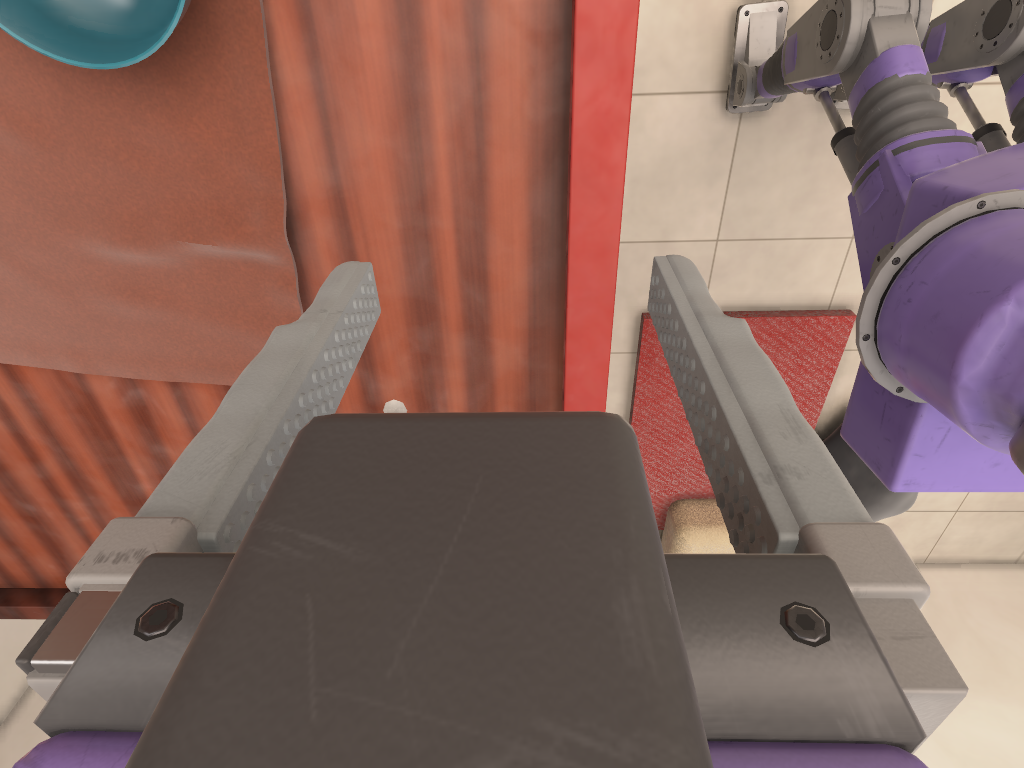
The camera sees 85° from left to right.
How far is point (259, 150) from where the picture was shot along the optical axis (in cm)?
41.7

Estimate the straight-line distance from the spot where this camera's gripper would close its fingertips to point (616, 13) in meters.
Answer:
0.275

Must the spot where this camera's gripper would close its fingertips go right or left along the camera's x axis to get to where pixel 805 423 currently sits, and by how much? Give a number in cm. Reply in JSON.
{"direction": "right", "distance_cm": 5.1}

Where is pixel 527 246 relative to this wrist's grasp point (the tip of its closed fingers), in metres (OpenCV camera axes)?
(0.013, -0.084, 0.295)

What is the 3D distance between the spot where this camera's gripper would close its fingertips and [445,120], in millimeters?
294

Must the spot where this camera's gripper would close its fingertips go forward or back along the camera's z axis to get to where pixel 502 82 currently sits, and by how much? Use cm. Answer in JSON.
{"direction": "forward", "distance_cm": 22.5}

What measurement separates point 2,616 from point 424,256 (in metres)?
0.804

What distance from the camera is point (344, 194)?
440 millimetres

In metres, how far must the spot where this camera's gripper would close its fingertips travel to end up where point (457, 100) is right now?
0.292

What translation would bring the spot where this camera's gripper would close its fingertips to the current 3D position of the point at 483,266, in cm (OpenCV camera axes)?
(-2.4, -7.0, 30.6)

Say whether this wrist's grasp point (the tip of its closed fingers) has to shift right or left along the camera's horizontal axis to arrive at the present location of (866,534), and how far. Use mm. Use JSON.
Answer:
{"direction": "right", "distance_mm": 48}

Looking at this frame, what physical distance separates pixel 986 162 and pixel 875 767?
56.8cm

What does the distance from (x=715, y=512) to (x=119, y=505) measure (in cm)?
146.5

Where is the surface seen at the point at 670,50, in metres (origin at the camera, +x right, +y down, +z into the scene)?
(0.297, -0.625, 1.044)

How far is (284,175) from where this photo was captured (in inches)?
17.03

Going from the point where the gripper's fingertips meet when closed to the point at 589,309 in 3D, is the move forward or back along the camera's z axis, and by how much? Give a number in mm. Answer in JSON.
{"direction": "forward", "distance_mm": 298}

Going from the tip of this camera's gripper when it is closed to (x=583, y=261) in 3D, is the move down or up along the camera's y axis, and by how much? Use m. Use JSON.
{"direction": "up", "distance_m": 0.067}

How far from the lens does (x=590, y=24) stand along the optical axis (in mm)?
348

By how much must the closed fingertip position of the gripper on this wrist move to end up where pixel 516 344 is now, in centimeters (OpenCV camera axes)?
(0.4, -0.7, 35.0)

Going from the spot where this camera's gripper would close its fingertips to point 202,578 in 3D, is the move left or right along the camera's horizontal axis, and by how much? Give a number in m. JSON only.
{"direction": "left", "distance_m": 0.035}
